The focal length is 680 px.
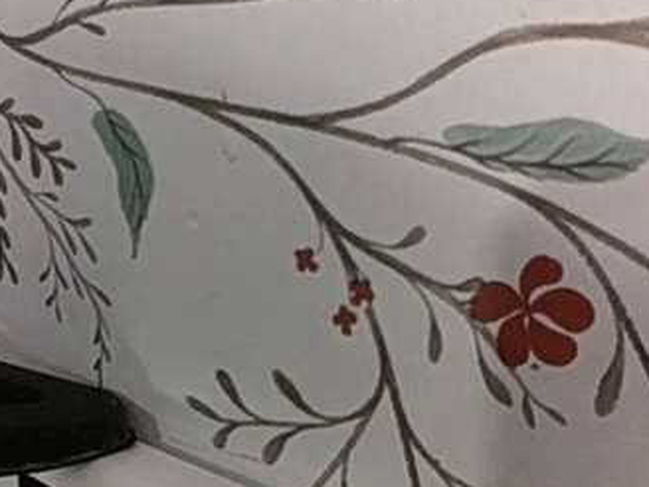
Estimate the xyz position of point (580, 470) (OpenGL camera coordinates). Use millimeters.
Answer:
(35, -30, -84)

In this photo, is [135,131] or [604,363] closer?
[604,363]

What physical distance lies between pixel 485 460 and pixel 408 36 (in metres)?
0.060

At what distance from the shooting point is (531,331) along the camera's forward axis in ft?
0.282

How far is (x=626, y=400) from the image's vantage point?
0.264 ft

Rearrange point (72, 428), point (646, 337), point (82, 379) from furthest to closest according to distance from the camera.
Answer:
1. point (82, 379)
2. point (72, 428)
3. point (646, 337)

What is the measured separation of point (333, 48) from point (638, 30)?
0.140ft

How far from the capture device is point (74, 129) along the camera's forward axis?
4.73 inches

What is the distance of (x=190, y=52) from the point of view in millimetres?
107

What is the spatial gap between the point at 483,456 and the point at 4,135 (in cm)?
11.1

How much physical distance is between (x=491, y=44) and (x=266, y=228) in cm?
4.3

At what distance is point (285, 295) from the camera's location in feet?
0.335

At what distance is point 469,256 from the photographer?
8.9 cm

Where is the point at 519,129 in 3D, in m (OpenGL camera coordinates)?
(0.025, 0.015, -0.085)

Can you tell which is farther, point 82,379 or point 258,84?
point 82,379

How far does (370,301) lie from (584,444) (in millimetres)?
36

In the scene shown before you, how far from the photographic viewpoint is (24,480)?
0.109 m

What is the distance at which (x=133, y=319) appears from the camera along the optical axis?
11.7 centimetres

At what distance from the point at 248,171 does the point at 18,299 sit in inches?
2.49

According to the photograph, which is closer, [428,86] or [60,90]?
[428,86]

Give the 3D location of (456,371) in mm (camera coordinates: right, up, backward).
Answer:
(18, -17, -91)

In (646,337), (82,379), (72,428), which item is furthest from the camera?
(82,379)

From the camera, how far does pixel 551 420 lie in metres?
0.085
